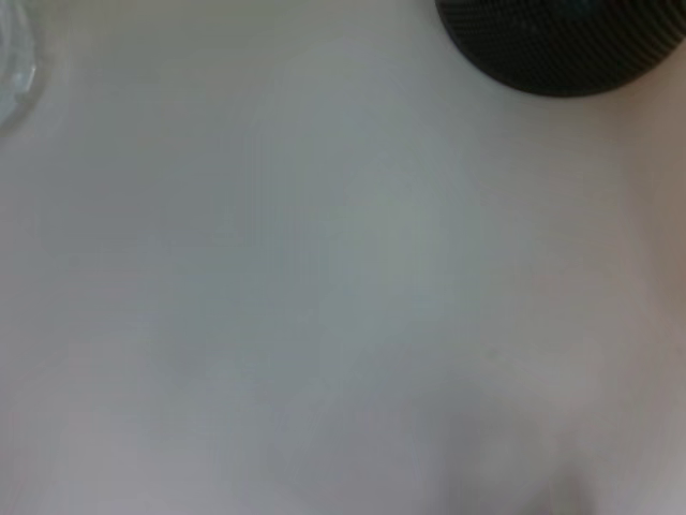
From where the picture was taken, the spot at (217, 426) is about 20 centimetres away.
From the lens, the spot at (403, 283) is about 20 centimetres away.
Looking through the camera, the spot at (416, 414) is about 19 centimetres away.
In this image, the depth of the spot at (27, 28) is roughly 22 centimetres.
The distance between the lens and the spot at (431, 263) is 19 centimetres.
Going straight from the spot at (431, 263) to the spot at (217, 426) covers 8 centimetres.
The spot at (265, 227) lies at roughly 20 centimetres from the camera.
